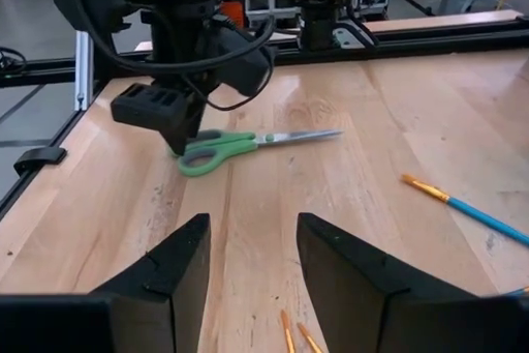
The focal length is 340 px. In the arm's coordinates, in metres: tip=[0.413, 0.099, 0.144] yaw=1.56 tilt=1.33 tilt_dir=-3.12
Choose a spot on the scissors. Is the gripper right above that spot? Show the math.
Scissors: pixel (215, 145)
Going straight down, the gripper lands: below the picture
Offset right in the picture ≈ -0.033 m
Offset up in the picture ≈ 0.248 m
Picture right, in the arm's axes = (cos(yaw), sin(yaw)) = (cos(1.56), sin(1.56)) = (0.011, 1.000)
Picture up, in the arm's axes = (-sin(yaw), cos(yaw)) = (-1.000, 0.011)
Move = offset right × picture right + offset up × picture up = -0.033 × (0.011, 1.000) + 0.248 × (-1.000, 0.011) = (-0.248, -0.030) m
Target = tip + move = (0.413, 0.099) + (-0.248, -0.030) = (0.165, 0.069) m
Distance to move = √((-0.248)² + (-0.030)²) = 0.250 m
Lined up (within 0.02 m)? 0.250 ≥ 0.02, so no
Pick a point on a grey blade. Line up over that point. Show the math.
Grey blade: pixel (277, 139)
Going straight down, the gripper lands: below the picture
Offset right in the picture ≈ 0.037 m
Offset up in the picture ≈ 0.255 m
Picture right, in the arm's axes = (cos(yaw), sin(yaw)) = (cos(1.56), sin(1.56)) = (0.011, 1.000)
Picture up, in the arm's axes = (-sin(yaw), cos(yaw)) = (-1.000, 0.011)
Move = offset right × picture right + offset up × picture up = 0.037 × (0.011, 1.000) + 0.255 × (-1.000, 0.011) = (-0.255, 0.040) m
Target = tip + move = (0.413, 0.099) + (-0.255, 0.040) = (0.158, 0.139) m
Distance to move = √((-0.255)² + 0.040²) = 0.258 m
Lined up before the move (within 0.02 m)? 0.258 ≥ 0.02, so no
